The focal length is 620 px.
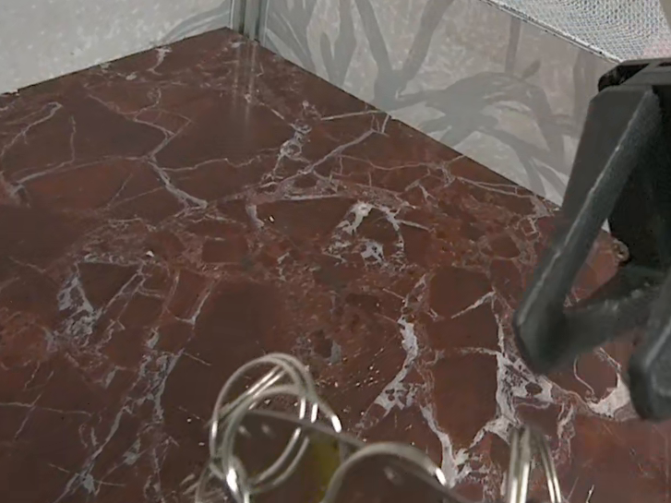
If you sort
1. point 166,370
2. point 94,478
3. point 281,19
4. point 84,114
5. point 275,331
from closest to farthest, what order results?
1. point 94,478
2. point 166,370
3. point 275,331
4. point 84,114
5. point 281,19

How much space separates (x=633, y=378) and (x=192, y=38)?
31.39 inches

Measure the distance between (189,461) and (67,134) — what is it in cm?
34.5

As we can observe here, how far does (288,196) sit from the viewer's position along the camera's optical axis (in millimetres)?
630

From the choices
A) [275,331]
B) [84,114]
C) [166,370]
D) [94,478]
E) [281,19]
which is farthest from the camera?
[281,19]

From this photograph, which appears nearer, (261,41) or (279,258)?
(279,258)

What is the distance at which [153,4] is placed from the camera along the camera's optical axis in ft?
2.582

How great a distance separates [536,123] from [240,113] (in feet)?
1.116

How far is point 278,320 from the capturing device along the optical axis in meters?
0.519

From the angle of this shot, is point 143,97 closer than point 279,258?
No

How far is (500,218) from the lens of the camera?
2.146 ft

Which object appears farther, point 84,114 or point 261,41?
point 261,41

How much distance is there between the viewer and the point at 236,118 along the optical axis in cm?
71.1

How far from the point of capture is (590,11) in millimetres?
561

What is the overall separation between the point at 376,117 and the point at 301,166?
0.147 m

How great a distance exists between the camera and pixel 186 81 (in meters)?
0.747

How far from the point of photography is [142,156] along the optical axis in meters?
0.641

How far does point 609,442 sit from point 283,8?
2.194 feet

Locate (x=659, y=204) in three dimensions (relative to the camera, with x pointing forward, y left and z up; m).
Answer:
(0.164, -0.094, 0.012)

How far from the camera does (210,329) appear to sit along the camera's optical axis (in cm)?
50.6

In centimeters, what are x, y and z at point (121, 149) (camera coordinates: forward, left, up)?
(64.6, 18.6, 9.3)

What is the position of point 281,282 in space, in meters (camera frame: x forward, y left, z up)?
(0.547, 0.037, -0.022)

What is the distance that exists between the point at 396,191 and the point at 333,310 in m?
0.175
